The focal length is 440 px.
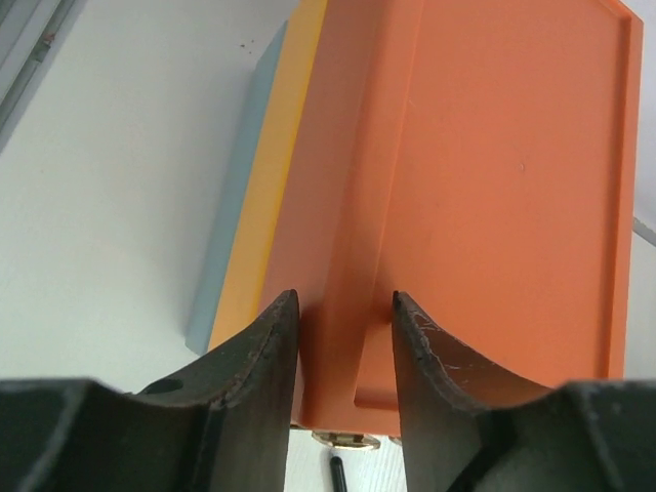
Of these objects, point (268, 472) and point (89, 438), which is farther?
point (268, 472)

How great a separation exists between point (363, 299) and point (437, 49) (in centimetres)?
10.4

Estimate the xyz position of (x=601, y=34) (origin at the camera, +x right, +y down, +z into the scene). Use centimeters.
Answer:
(14.2, -11.0, 22.0)

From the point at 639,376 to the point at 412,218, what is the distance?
60.7cm

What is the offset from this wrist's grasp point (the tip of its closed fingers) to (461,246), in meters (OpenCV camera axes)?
(0.045, -0.018, 0.017)

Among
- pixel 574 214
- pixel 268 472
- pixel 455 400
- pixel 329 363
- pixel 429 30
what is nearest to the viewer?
pixel 455 400

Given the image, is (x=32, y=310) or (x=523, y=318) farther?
(x=32, y=310)

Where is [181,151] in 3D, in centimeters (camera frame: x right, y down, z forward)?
(-11.0, -7.1, 33.8)

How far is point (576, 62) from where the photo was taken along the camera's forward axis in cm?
20.8

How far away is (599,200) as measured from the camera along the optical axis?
0.21m

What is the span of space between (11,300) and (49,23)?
0.19 metres

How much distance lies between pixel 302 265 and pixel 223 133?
0.23 metres

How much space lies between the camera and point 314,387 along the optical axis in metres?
0.13

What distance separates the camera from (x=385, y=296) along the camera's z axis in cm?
14.7

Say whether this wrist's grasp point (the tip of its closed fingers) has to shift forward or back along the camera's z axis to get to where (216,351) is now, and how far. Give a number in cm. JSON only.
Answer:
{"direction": "back", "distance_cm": 5.4}

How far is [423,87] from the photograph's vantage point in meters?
0.17

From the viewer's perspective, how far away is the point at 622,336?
20.2 cm

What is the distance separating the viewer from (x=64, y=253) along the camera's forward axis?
29.7 centimetres

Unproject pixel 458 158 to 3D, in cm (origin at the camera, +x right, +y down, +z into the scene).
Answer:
(5.1, -3.4, 17.0)

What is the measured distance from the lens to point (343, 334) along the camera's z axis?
0.444 ft

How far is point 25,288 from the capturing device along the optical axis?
0.29 meters

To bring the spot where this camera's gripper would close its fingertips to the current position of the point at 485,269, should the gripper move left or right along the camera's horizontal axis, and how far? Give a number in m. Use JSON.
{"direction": "right", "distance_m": 0.056}

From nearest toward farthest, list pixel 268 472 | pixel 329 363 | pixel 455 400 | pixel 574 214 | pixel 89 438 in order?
pixel 89 438
pixel 455 400
pixel 268 472
pixel 329 363
pixel 574 214

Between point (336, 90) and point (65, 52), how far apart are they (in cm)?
24.2

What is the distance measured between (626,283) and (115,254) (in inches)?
12.24

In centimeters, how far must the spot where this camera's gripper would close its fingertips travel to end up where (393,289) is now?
1.7
